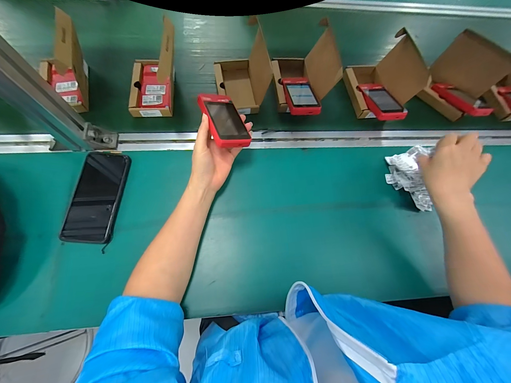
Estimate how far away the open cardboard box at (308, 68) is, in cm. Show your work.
Edges: (320, 20), (320, 112)
Physical size ~ 19.7 cm
Size in pixels = 112 - 20 = 92 px
Focal length ~ 230 px
Depth = focal length * physical size / size in pixels = 230 * 19.7 / 92 = 49.2 cm
